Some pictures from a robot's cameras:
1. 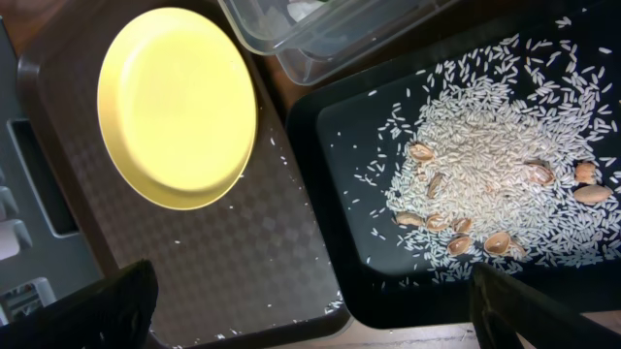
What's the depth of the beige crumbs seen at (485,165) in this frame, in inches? 8.9 in
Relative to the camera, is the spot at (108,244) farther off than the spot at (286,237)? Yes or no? yes
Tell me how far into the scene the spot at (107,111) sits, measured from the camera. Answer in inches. 12.7 in
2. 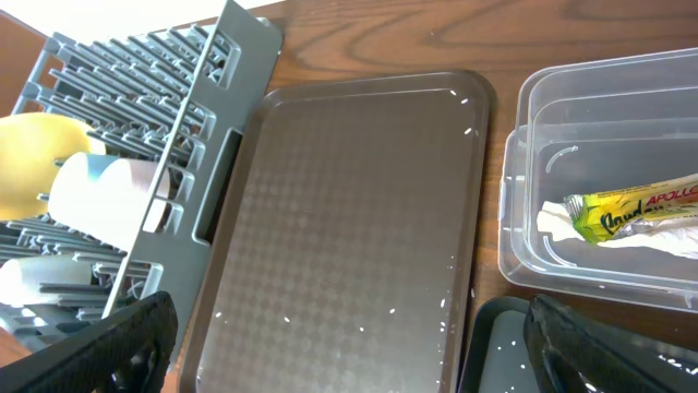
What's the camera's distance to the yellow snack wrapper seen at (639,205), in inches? 9.3 in
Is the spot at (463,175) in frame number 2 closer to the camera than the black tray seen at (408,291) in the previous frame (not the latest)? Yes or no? no
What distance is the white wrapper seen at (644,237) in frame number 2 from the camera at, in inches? 9.4 in
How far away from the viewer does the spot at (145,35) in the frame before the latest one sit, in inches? 11.6 in
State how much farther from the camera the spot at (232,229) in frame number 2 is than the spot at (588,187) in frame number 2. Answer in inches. 6.2 in
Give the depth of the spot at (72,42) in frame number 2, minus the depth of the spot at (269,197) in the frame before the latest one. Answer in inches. 14.9 in
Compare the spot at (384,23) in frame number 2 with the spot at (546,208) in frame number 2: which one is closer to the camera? the spot at (546,208) in frame number 2
